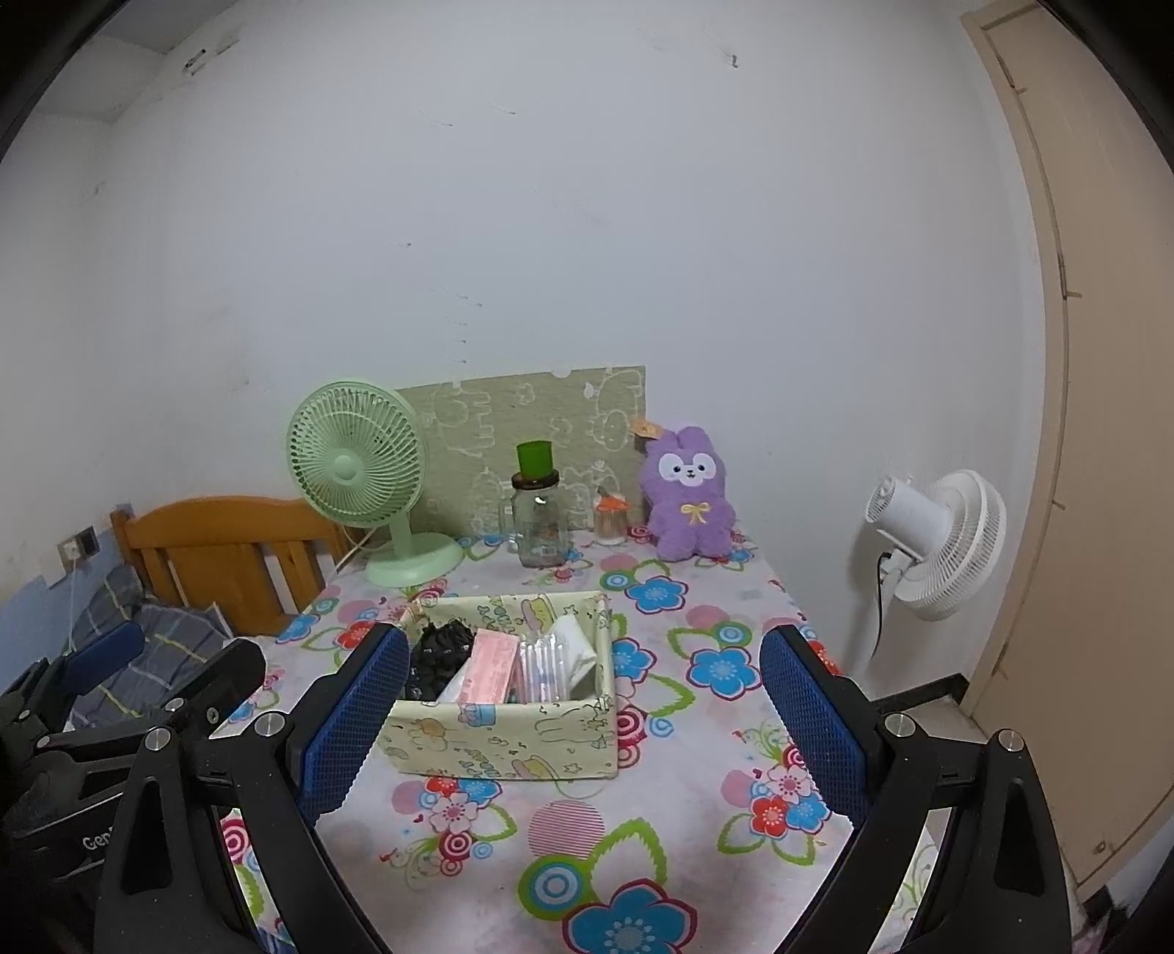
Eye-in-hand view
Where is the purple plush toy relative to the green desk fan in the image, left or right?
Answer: right
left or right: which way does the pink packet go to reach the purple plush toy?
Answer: right
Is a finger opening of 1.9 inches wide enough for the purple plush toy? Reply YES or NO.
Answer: NO
